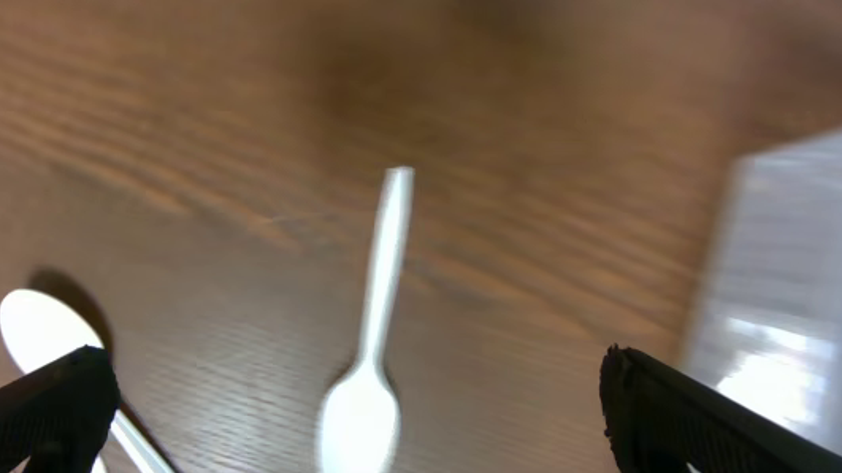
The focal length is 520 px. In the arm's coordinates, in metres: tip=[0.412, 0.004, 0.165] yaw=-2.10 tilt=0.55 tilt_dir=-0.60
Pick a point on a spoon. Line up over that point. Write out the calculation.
Spoon: pixel (357, 418)
Spot straight below the gripper: (336, 289)
Gap right in the picture ≈ 0.011 m
Gap up in the picture ≈ -0.062 m
Picture right, in the arm's axes = (cos(yaw), sin(yaw)) = (cos(-2.10), sin(-2.10)) = (-0.505, -0.863)
Picture up, in the arm's axes = (-sin(yaw), cos(yaw)) = (0.863, -0.505)
Move = gap right * picture right + gap up * picture up = 0.011 * (-0.505, -0.863) + (-0.062) * (0.863, -0.505) = (-0.059, 0.022) m
Goal = tip + move = (0.412, 0.004) + (-0.059, 0.022) = (0.353, 0.026) m
Distance to move = sqrt((-0.059)^2 + 0.022^2) = 0.063 m
Lined up to begin with (within 0.02 m)? 0.063 >= 0.02, so no
